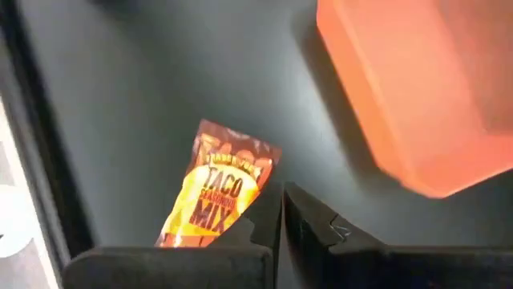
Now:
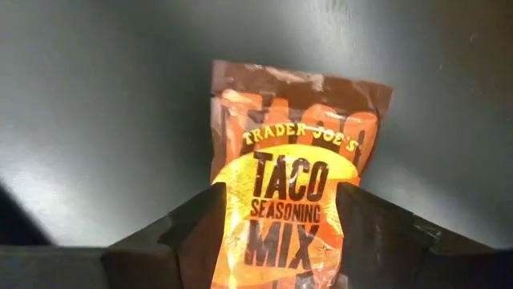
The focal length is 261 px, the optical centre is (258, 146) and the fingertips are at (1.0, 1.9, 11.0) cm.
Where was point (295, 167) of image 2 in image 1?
[227, 178]
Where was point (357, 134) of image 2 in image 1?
[260, 168]
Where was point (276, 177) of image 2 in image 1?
[216, 180]
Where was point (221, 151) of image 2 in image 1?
[193, 161]
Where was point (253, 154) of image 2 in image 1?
[208, 166]
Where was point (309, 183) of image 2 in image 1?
[232, 187]
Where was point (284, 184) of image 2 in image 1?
[219, 184]
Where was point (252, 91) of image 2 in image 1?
[216, 137]
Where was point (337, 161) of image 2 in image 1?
[248, 179]
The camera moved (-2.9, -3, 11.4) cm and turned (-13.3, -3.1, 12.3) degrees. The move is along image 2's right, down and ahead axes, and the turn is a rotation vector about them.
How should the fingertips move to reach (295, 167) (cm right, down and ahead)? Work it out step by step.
Match in image 1: (227, 178)
Lens distortion: small
With the camera's turn undone = (227, 178) rotated by (13.3, 3.1, -12.3) degrees = (242, 122)
Shift in x = 242 - 295 = -53 px
Pixels from centre = 242 - 258 = -16 px
Depth = (focal length × move right - pixels from centre × move ahead) / shift = (261 × (-2.9) - (-16) × 11.4) / (-53) = (-756.9 - (-182.4)) / (-53) = -574.5 / (-53) = 10.8 cm
Right of the camera = (x - centre x) × depth / focal length = (295 - 258) × 10.8 / 261 = 1.5 cm
Down from the camera = (y - centre y) × depth / focal length = (167 - 146) × 10.8 / 261 = 0.9 cm
From the fingertips = (right, down, depth) - fingertips = (1.5, 0.9, 10.8) - (1.0, 1.9, 11.0) = (0.5, -1.0, -0.2) cm
Would closing now pinch that exact spot? maybe
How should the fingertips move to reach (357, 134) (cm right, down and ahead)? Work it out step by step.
Match in image 1: (260, 168)
Lens distortion: small
With the camera's turn undone = (260, 168) rotated by (13.3, 3.1, -12.3) degrees = (272, 105)
Shift in x = 272 - 357 = -85 px
Pixels from centre = 272 - 258 = 14 px
Depth = (focal length × move right - pixels from centre × move ahead) / shift = (261 × (-2.9) - 14 × 11.4) / (-85) = (-756.9 - 159.6) / (-85) = -916.5 / (-85) = 10.8 cm
Right of the camera = (x - centre x) × depth / focal length = (357 - 258) × 10.8 / 261 = 4.1 cm
Down from the camera = (y - centre y) × depth / focal length = (134 - 146) × 10.8 / 261 = -0.5 cm
From the fingertips = (right, down, depth) - fingertips = (4.1, -0.5, 10.8) - (1.0, 1.9, 11.0) = (3.1, -2.4, -0.2) cm
Would closing now pinch that exact spot? no
